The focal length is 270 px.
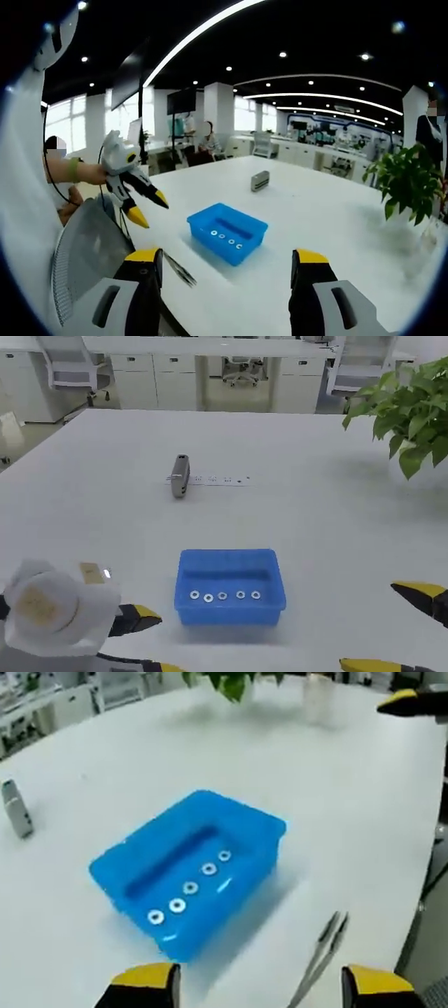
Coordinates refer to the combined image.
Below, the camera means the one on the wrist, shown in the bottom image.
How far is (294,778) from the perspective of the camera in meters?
0.44

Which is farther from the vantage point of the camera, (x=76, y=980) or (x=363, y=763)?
(x=363, y=763)

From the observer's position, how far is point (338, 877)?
27.6 cm

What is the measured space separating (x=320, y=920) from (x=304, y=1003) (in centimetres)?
8.4

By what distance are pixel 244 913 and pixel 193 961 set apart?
69mm

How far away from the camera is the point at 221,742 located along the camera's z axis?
0.58m

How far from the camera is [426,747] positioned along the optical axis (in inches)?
23.12

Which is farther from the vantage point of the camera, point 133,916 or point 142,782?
point 142,782

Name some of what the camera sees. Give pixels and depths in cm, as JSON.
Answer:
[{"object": "tweezers", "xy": [317, 963], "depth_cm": 20.6}]

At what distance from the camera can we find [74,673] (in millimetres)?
2381

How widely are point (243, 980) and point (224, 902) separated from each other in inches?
2.68

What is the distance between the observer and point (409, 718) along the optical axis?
33.02 inches

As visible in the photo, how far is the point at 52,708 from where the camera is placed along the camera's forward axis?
197.9cm

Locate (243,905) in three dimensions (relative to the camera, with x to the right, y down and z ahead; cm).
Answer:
(1.8, 6.4, 26.0)

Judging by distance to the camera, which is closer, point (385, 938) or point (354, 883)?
point (385, 938)

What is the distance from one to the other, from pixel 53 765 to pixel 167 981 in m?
0.68

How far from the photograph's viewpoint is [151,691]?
8.459ft

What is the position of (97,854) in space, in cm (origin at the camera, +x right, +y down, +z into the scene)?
(-16.5, 1.9, 32.6)
